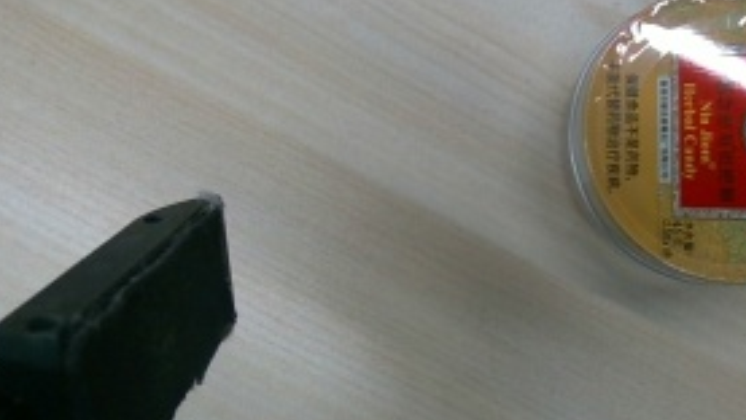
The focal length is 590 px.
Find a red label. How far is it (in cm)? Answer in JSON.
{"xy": [717, 184], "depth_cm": 13.2}
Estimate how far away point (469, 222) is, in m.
0.157
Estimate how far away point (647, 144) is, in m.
0.132
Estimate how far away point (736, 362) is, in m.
0.155
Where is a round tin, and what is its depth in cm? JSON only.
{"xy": [723, 111], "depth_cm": 13.3}
